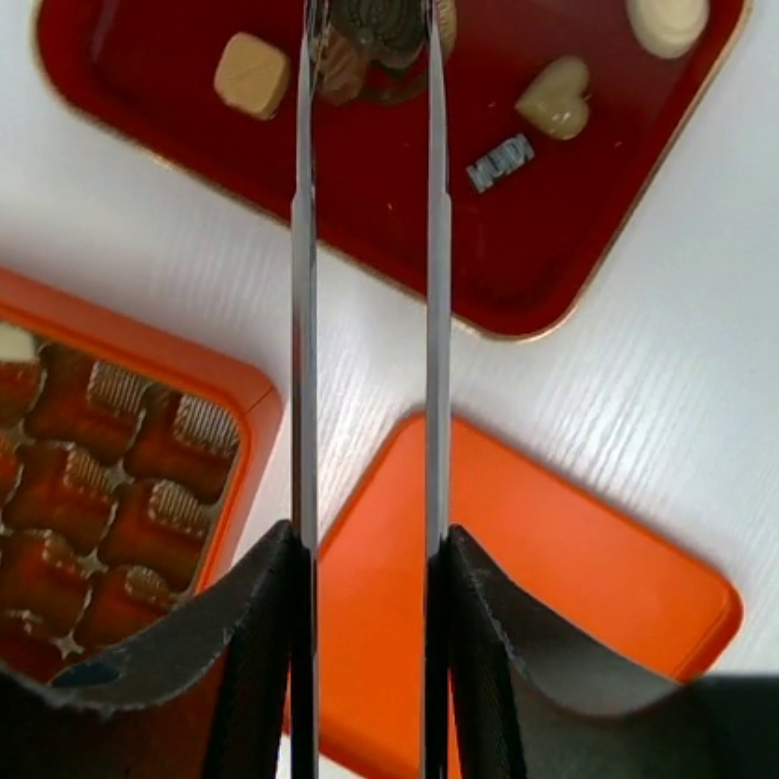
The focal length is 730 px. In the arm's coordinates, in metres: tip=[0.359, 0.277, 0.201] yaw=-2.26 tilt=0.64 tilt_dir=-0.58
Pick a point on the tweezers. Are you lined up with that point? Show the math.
Tweezers: pixel (302, 666)
Spot straight below the gripper: (411, 391)
Gap right in the image ≈ -0.009 m
Gap up in the image ≈ -0.015 m
Image right, in the arm's axes = (cos(yaw), sin(yaw)) = (cos(-2.26), sin(-2.26)) = (-0.636, -0.772)
Image up, in the arm's axes = (-sin(yaw), cos(yaw)) = (0.772, -0.636)
Move = gap right × image right + gap up × image up = -0.009 × (-0.636, -0.772) + (-0.015) × (0.772, -0.636) = (-0.006, 0.016) m
Goal = tip + move = (0.359, 0.277) + (-0.006, 0.016) = (0.353, 0.293) m
Distance to move = √((-0.006)² + 0.016²) = 0.017 m
Lined up (within 0.02 m)? 0.017 < 0.02, so yes
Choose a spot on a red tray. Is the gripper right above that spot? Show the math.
Red tray: pixel (133, 64)
Spot straight below the gripper: (411, 391)
Gap right in the image ≈ -0.114 m
Gap up in the image ≈ 0.134 m
Image right, in the arm's axes = (cos(yaw), sin(yaw)) = (cos(-2.26), sin(-2.26)) = (-0.636, -0.772)
Image up, in the arm's axes = (-sin(yaw), cos(yaw)) = (0.772, -0.636)
Move = gap right × image right + gap up × image up = -0.114 × (-0.636, -0.772) + 0.134 × (0.772, -0.636) = (0.176, 0.003) m
Goal = tip + move = (0.359, 0.277) + (0.176, 0.003) = (0.535, 0.280) m
Distance to move = √(0.176² + 0.003²) = 0.176 m
Lined up (within 0.02 m)? 0.176 ≥ 0.02, so no
